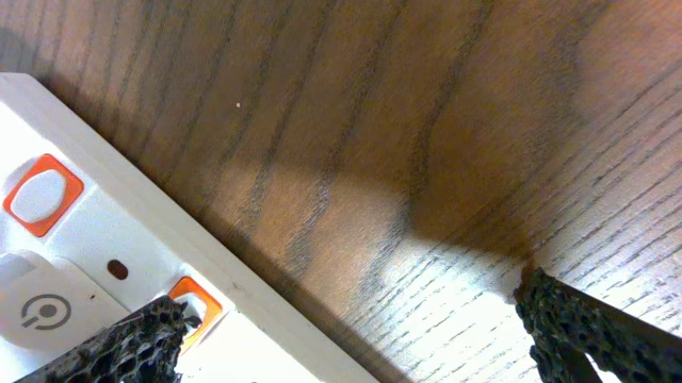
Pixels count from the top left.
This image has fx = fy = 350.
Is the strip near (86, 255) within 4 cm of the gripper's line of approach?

no

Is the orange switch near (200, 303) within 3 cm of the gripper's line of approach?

no

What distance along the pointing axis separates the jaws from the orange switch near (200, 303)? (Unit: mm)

6 mm forward.

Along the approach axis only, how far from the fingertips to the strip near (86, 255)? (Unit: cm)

1.1 cm in the pointing direction.

